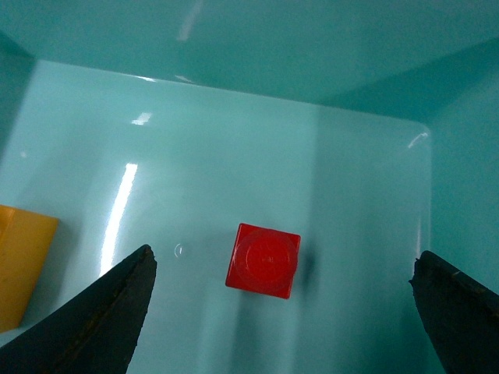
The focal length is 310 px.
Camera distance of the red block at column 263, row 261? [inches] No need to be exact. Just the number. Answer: 5
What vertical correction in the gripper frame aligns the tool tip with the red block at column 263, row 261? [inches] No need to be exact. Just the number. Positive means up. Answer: -1
